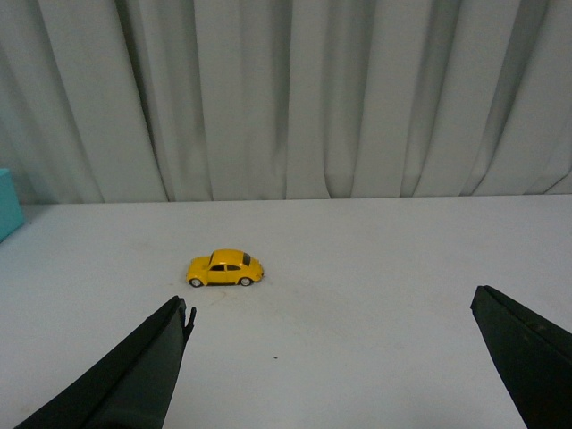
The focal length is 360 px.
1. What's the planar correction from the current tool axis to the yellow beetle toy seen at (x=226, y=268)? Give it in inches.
Aligning the claw with the yellow beetle toy seen at (x=226, y=268) in the tool frame takes 3.4 in left and 8.6 in down.
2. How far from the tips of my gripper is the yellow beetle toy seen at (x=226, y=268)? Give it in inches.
The separation between the fingertips and the yellow beetle toy seen at (x=226, y=268) measures 14.8 in.
